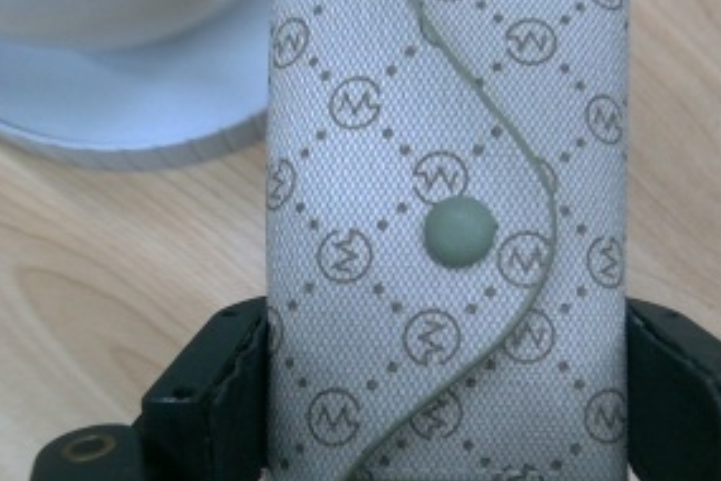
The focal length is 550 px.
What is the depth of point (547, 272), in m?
0.074
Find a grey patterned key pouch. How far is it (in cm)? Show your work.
Pixel: (446, 130)
Opposite edges: (269, 259), (623, 259)
Apparent span = 623 − 269 = 354 px
Physical span ≈ 5.0 cm
Depth = focal length × physical span ÷ apparent span = 550 × 5.0 ÷ 354 = 7.8 cm
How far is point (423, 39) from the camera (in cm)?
7.5
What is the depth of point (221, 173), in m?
0.178
